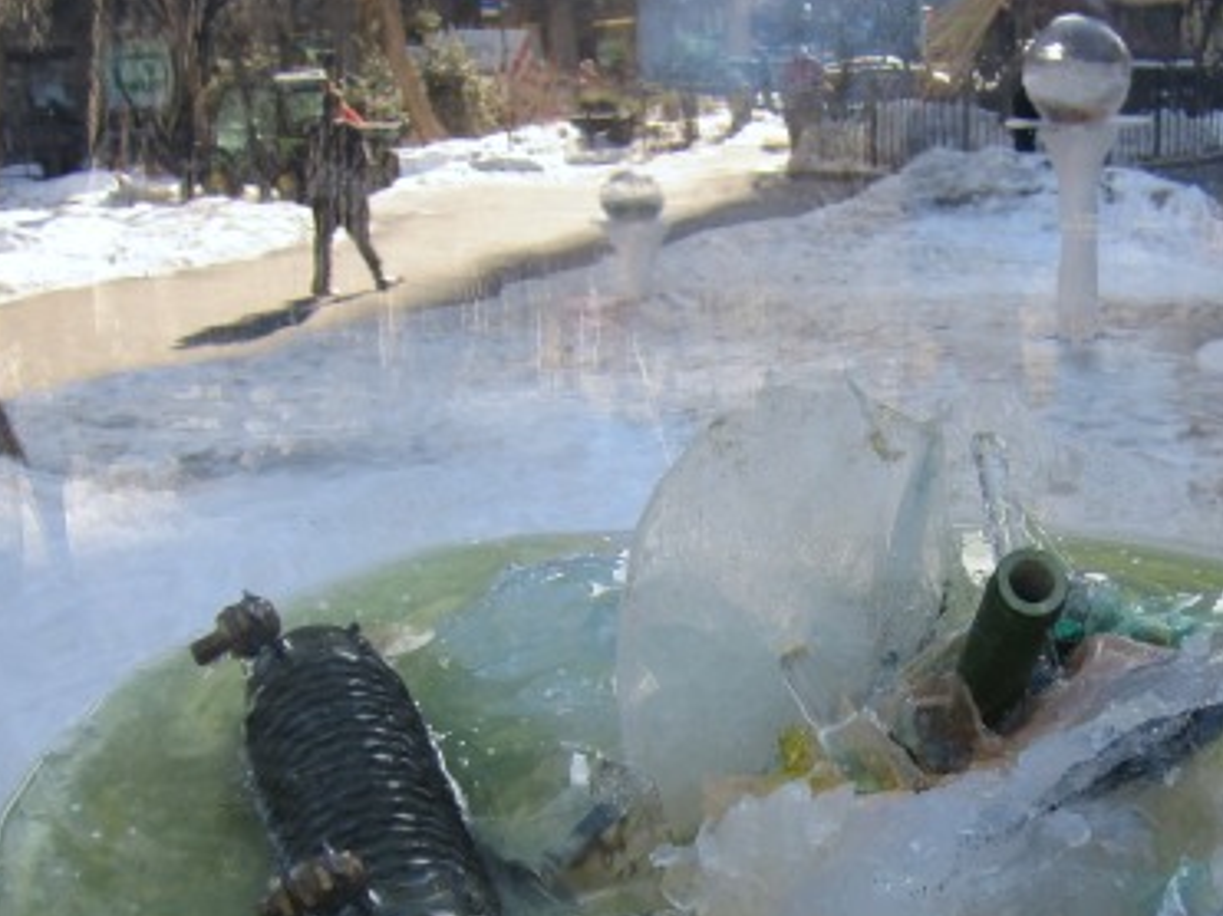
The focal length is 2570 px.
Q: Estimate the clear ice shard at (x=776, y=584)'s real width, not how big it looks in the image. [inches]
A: about 2.9 inches
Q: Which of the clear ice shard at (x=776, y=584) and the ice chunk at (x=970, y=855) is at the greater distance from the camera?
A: the clear ice shard
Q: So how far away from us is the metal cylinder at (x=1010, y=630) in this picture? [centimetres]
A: about 59.1 centimetres
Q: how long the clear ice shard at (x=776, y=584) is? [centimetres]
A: about 10.9 centimetres
